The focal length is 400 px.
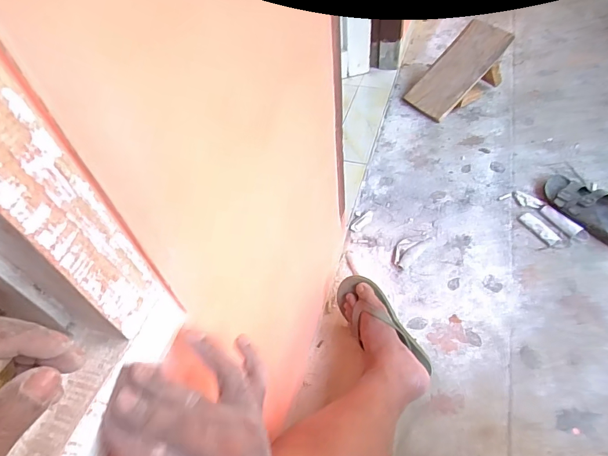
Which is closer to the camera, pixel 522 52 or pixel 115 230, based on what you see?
pixel 115 230

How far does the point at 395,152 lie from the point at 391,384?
2.450 feet

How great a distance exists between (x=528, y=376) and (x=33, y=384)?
856 millimetres

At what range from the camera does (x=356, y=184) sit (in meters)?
1.146

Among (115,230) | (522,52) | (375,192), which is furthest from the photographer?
(522,52)

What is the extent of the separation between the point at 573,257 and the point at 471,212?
248 mm

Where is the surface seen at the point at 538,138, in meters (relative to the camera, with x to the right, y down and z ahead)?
(0.701, -0.268, 1.208)

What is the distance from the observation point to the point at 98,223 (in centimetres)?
23.1

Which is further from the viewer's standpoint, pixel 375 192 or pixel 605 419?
pixel 375 192

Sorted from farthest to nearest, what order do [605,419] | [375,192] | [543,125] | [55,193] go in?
[543,125], [375,192], [605,419], [55,193]

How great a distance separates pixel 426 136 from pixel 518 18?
84.0 centimetres

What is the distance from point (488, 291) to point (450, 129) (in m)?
0.580

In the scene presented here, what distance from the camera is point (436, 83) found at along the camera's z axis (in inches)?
51.71

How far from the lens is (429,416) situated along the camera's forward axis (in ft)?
2.500

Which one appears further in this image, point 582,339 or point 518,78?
point 518,78

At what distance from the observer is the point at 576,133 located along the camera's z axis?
1210mm

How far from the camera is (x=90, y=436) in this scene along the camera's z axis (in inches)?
10.15

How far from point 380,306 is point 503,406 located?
29.4 cm

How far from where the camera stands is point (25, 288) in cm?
23.4

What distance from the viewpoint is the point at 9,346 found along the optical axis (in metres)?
0.189

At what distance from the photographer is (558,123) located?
1243 millimetres

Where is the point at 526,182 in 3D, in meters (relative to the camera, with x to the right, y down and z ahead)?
(0.605, -0.124, 1.097)

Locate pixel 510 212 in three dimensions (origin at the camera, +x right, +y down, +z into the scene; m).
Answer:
(0.537, -0.041, 1.047)
